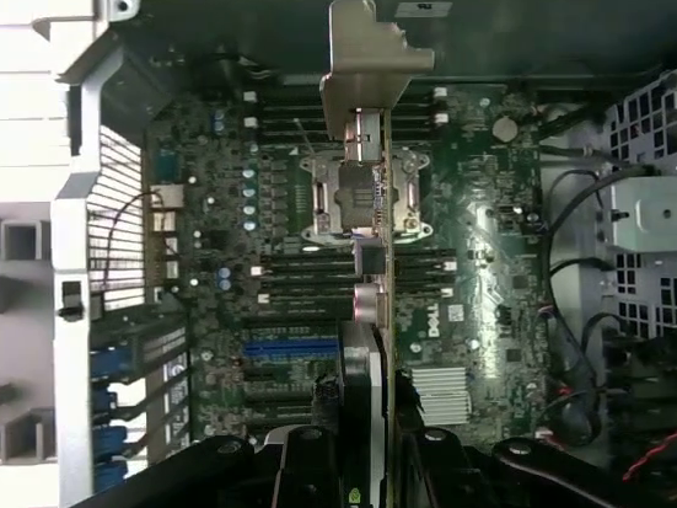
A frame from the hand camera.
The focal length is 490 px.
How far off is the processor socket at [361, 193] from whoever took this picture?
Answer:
0.384 meters
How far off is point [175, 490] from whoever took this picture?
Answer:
0.084 meters
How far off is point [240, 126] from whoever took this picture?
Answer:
0.384 meters
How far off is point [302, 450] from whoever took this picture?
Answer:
0.098 meters
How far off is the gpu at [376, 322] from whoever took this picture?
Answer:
0.145 meters
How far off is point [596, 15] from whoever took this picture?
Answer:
0.279 meters
